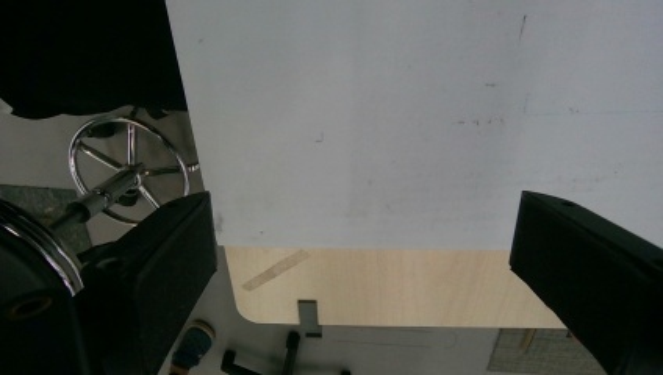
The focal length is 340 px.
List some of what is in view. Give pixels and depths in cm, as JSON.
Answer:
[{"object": "bare wooden counter", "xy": [391, 285], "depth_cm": 35.7}]

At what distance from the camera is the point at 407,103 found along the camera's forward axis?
24.8 cm

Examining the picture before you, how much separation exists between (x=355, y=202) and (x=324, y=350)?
135.6cm

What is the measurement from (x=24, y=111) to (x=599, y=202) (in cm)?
61.4

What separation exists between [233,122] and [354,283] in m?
0.205

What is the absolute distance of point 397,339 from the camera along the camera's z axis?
4.601 feet

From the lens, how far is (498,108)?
0.248m

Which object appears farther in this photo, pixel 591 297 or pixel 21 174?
pixel 21 174

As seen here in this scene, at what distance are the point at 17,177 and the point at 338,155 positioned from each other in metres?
1.336

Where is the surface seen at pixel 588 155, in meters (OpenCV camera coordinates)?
(0.200, -0.025, 0.261)

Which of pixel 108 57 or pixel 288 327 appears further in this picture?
pixel 288 327

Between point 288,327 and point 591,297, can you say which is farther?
point 288,327

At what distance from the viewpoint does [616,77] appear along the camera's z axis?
0.235m

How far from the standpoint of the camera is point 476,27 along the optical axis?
0.734 feet

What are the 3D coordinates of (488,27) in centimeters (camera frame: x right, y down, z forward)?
(10.4, -10.6, 22.3)

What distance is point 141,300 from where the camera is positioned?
6.1 centimetres

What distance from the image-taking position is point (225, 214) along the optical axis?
300mm

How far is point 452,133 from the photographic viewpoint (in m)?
0.257
